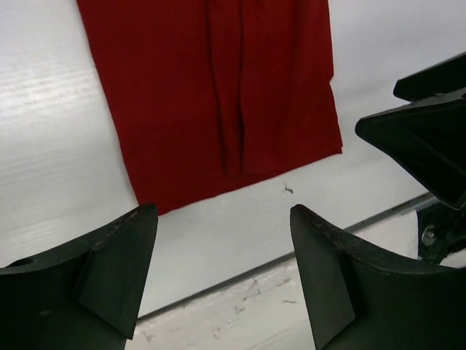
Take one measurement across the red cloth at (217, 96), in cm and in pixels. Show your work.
Physical size ~ 20.3 cm
Opposite edges: (109, 107), (329, 86)
Apparent size = sqrt((329 - 109)**2 + (107 - 86)**2) = 221 px
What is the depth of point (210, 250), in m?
0.278
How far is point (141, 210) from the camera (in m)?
0.133
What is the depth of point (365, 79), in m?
0.303
